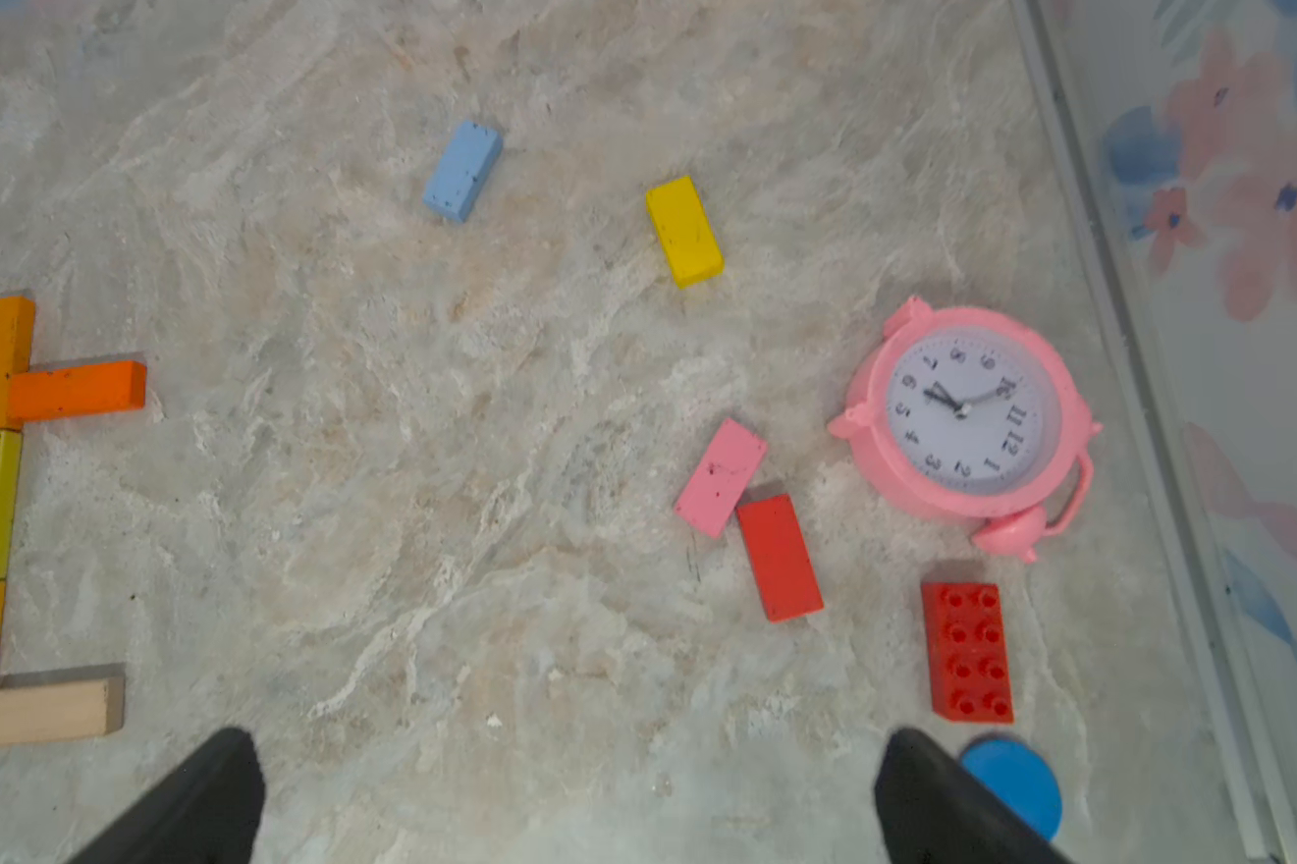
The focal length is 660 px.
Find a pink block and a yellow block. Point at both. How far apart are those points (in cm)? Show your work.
Pink block: at (737, 452), depth ≈ 38.6 cm
Yellow block: at (678, 214), depth ≈ 42.4 cm
Difference across the image ≈ 14.2 cm
Depth difference = 42.4 - 38.6 = 3.8 cm
Total distance = sqrt(difference across the image^2 + depth difference^2) = sqrt(14.2^2 + 3.8^2) = 14.7 cm
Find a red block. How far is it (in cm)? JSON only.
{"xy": [770, 525], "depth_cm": 37.5}
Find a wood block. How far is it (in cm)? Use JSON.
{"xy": [77, 710], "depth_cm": 39.4}
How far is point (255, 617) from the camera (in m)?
0.410
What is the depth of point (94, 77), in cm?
51.5
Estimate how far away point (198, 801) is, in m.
0.081
